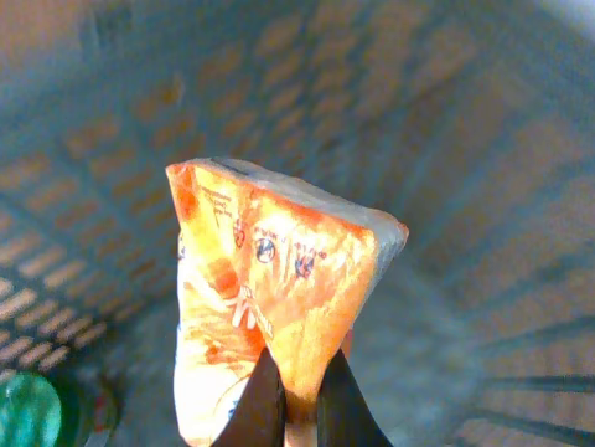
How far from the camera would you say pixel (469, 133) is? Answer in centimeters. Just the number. 22.5
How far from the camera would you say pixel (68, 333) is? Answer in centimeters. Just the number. 32.2
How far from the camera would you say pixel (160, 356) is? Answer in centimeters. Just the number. 35.7
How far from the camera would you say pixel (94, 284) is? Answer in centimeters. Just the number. 29.4
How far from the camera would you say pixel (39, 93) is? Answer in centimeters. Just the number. 17.0
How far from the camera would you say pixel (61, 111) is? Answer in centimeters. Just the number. 17.8
